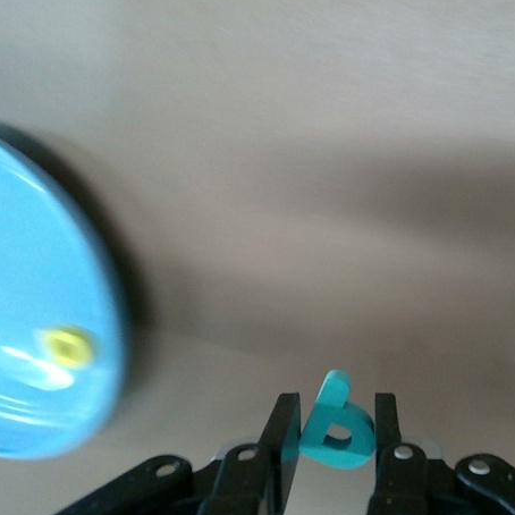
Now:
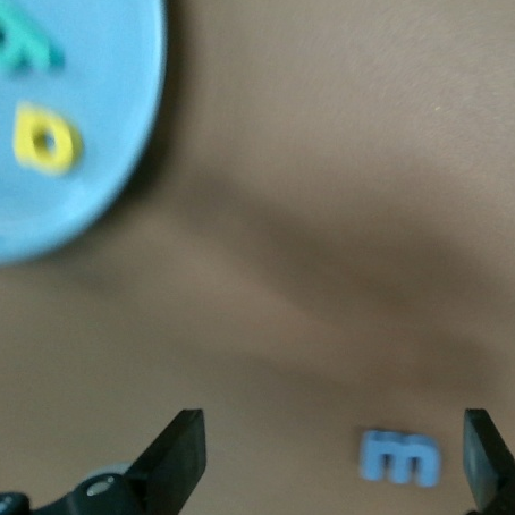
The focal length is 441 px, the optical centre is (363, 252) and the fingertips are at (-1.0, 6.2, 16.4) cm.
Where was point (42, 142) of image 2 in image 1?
[66, 350]
